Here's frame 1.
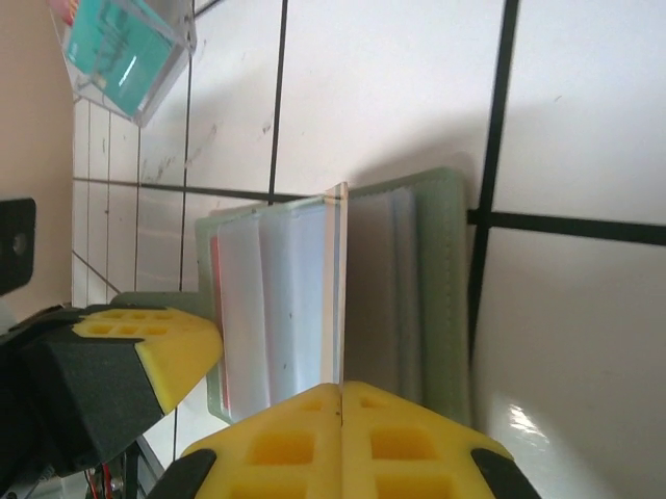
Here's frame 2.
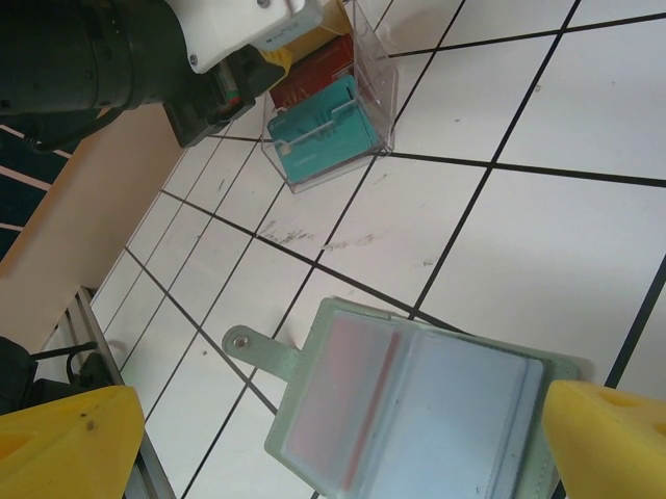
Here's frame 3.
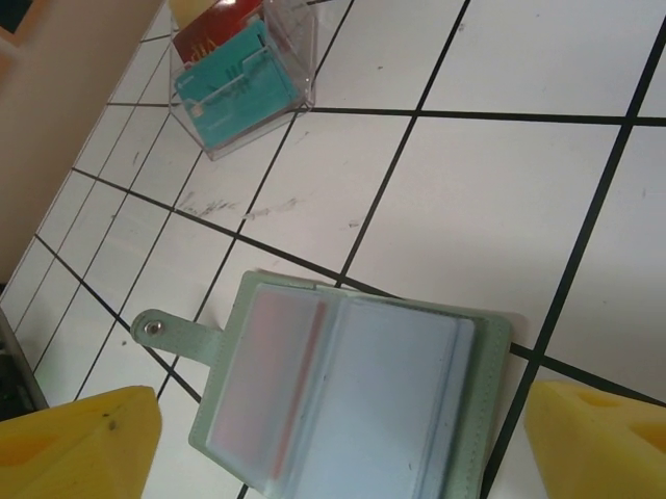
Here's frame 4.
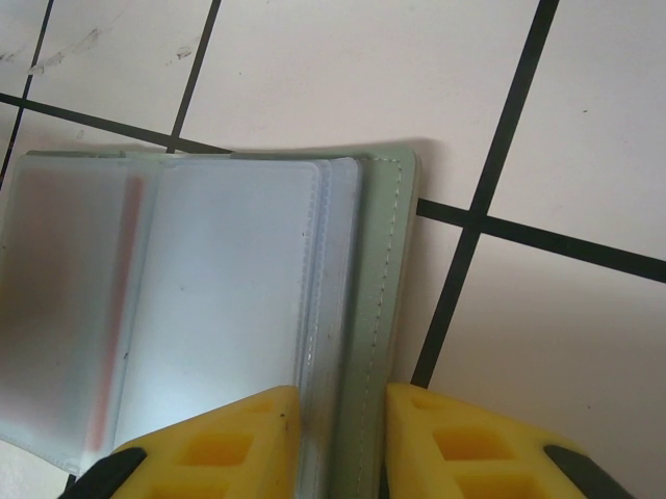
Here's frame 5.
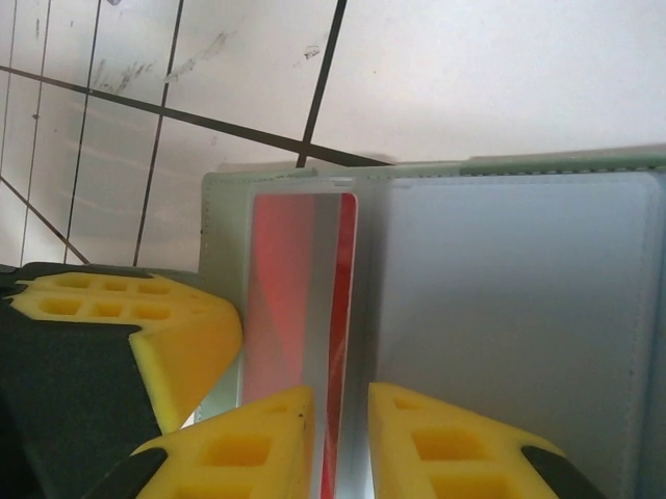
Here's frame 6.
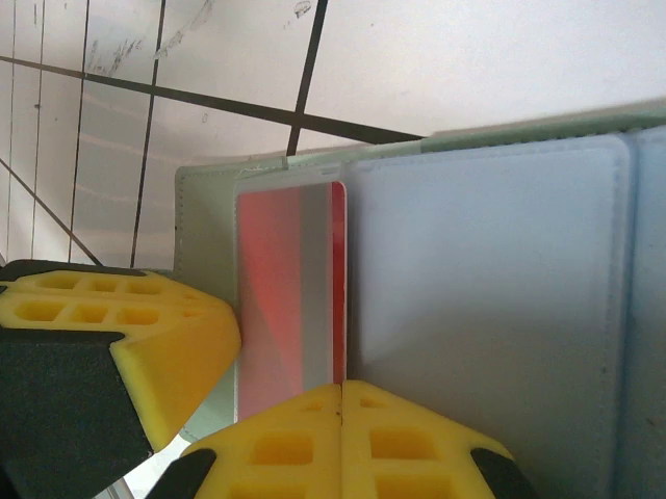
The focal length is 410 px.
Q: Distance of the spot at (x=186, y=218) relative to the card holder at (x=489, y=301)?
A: Straight line: 4.8 inches.
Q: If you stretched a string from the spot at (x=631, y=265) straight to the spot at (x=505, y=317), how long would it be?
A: Straight line: 0.8 inches.
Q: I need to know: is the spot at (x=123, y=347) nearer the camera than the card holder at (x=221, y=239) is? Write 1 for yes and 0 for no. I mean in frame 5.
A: 1
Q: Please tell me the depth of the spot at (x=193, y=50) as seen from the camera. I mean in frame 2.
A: 8.9 inches.
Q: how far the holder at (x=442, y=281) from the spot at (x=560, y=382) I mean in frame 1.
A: Roughly 1.4 inches in a straight line.
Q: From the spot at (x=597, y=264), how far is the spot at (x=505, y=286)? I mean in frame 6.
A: Around 0.6 inches, point to point.
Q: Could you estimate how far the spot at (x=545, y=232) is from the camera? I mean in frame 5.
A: About 3.2 inches from the camera.
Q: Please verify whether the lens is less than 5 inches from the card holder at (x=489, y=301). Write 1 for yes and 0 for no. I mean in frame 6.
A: 1
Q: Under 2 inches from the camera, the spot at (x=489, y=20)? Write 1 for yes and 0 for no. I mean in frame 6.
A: 0
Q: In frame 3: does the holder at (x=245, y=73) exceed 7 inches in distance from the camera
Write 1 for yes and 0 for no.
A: 1
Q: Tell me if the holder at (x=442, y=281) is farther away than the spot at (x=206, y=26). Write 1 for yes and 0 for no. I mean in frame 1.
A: 0
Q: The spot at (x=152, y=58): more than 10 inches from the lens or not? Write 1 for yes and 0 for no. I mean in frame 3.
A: 1
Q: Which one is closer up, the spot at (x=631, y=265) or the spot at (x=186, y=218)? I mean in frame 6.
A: The spot at (x=631, y=265) is nearer the lens.
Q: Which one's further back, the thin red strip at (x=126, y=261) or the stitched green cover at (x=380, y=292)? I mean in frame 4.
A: That's the thin red strip.
